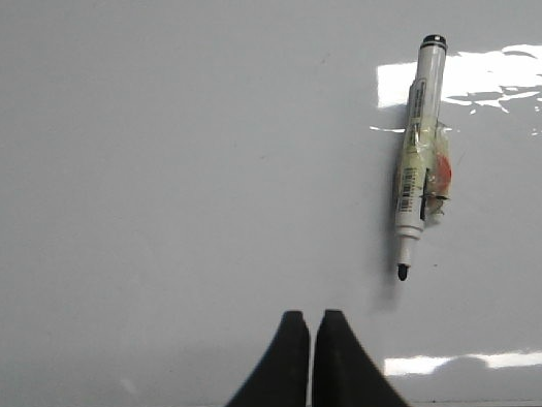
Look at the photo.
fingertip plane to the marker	15.3 centimeters
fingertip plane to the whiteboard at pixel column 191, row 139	19.5 centimeters
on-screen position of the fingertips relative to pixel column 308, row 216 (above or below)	below
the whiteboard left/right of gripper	left
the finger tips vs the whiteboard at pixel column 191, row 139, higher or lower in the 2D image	lower
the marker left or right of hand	right
